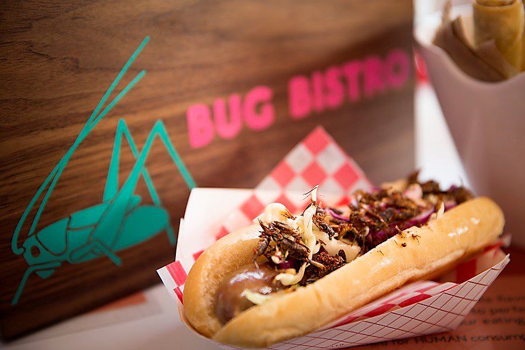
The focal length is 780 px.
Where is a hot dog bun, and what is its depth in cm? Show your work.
Location: (336, 284)
Endpoints: (186, 317), (502, 227)
Size in pixels = sqrt((502 - 186)^2 + (317 - 227)^2) = 329 px
True size ≈ 13.5 cm
Depth = focal length * true size / size in pixels = 780 * 13.5 / 329 = 32.0 cm
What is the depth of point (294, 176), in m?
0.387
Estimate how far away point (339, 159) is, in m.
0.399
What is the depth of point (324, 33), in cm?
40.5
